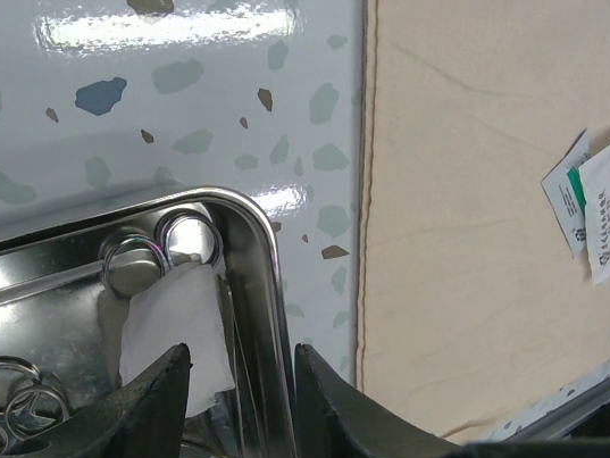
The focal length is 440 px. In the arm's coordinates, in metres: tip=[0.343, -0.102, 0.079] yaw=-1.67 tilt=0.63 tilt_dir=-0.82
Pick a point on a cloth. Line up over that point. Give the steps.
Cloth: pixel (481, 313)
Where the gripper would land: (195, 291)
Gap right in the image ≈ 0.214 m
Gap up in the image ≈ -0.064 m
Image right, in the arm's axes = (cos(yaw), sin(yaw)) = (cos(-1.67), sin(-1.67)) = (-0.099, -0.995)
Image up, in the arm's axes = (-sin(yaw), cos(yaw)) = (0.995, -0.099)
Move = gap right × image right + gap up × image up = 0.214 × (-0.099, -0.995) + (-0.064) × (0.995, -0.099) = (-0.085, -0.207) m
Goal = tip + move = (0.343, -0.102) + (-0.085, -0.207) = (0.258, -0.309) m
Distance to move = √((-0.085)² + (-0.207)²) = 0.224 m
Already lined up (within 0.02 m)? 0.224 ≥ 0.02, so no
